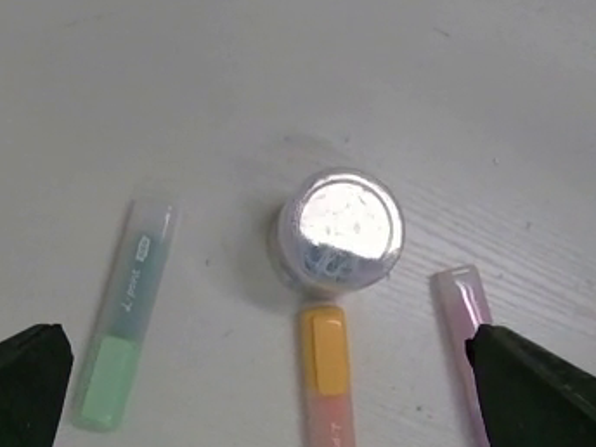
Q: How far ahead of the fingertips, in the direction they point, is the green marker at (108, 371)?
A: 0.085 m
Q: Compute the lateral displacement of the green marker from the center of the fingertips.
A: left by 0.085 m
